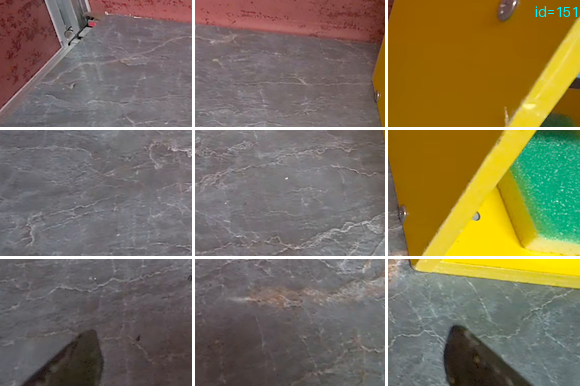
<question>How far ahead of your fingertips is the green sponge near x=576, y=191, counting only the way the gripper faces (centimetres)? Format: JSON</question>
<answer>{"value_cm": 12.2}</answer>
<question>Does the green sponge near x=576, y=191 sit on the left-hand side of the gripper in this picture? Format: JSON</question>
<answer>{"value": false}</answer>
